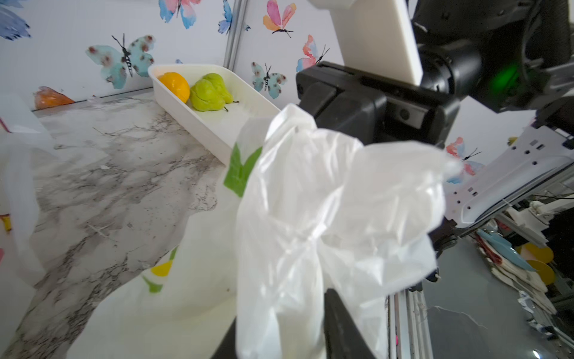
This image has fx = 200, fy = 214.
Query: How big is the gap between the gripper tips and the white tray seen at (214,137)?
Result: 375 mm.
